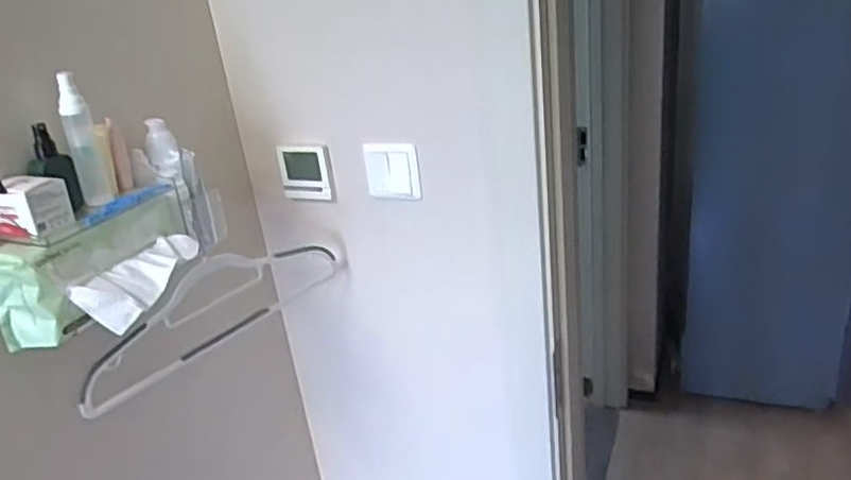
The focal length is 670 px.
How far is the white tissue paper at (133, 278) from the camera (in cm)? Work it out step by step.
Edge pixels: (96, 322), (186, 235)
Real span ≈ 14.1 cm
Span in pixels = √((186 - 96)² + (322 - 235)²) = 125 px
Depth = focal length × real span / span in pixels = 670 × 14.1 / 125 = 75.6 cm
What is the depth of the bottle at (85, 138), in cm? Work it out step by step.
Edge pixels: (61, 70), (102, 205)
Real span ≈ 16.0 cm
Span in pixels = √((102 - 61)² + (205 - 70)²) = 141 px
Depth = focal length × real span / span in pixels = 670 × 16.0 / 141 = 76.0 cm
